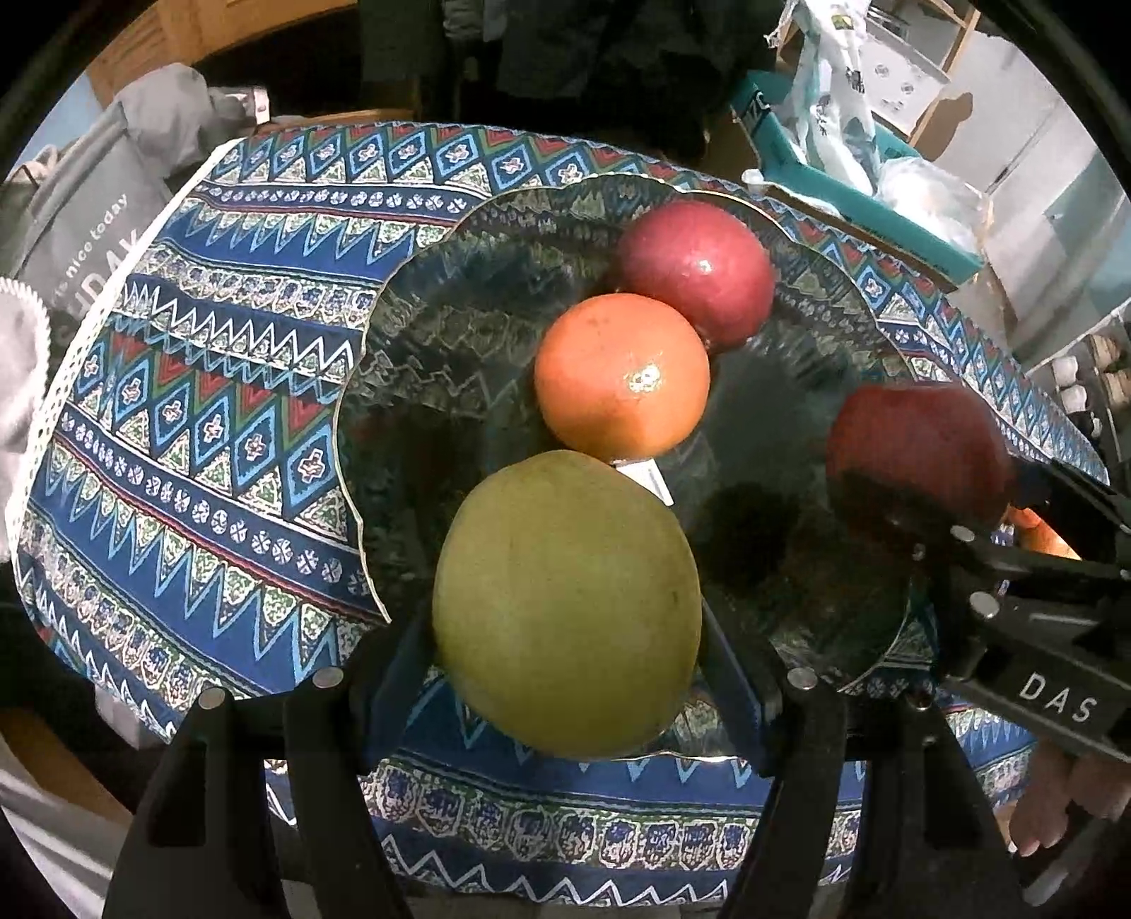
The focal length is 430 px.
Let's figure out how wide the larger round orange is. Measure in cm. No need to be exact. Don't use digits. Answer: Six centimetres
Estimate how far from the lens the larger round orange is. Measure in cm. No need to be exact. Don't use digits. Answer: Fourteen centimetres
